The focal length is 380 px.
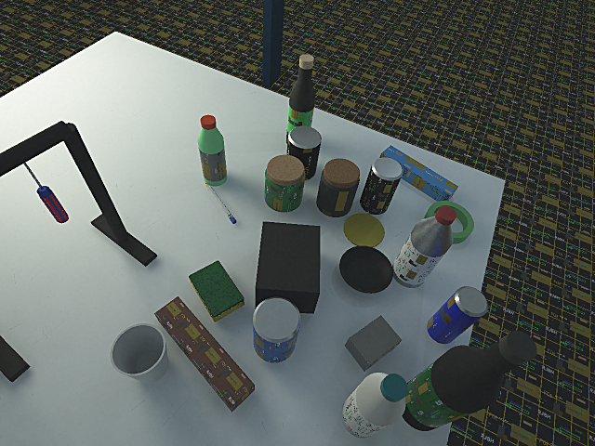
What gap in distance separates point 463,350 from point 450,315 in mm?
158

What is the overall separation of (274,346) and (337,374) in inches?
5.65

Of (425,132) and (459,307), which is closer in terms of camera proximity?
(459,307)

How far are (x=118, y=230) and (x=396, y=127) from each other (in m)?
1.80

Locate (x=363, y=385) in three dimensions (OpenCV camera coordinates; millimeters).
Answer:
(88, 215, 504)

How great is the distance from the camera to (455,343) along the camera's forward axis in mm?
697

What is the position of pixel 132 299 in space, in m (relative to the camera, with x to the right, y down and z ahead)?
(-0.302, 0.140, 0.694)

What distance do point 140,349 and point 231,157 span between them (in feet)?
1.60

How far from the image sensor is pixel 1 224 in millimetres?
765

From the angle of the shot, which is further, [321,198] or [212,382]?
[321,198]

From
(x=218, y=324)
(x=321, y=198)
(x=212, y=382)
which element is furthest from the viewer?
(x=321, y=198)

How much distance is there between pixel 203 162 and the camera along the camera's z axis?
2.687 ft

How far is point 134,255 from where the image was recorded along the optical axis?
2.413 ft

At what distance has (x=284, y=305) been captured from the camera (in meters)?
0.59

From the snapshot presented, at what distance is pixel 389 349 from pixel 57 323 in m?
0.57

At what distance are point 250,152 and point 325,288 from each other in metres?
0.40

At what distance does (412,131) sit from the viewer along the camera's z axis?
216.3 cm

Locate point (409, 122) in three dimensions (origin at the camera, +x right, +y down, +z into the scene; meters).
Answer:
(0.653, -0.588, 2.211)

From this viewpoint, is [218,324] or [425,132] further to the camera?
[425,132]

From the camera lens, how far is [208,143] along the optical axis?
2.535 feet

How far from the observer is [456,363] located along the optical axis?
1.517 feet

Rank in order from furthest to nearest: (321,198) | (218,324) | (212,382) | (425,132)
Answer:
(425,132) > (321,198) > (218,324) > (212,382)

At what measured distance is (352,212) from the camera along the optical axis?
0.86 m
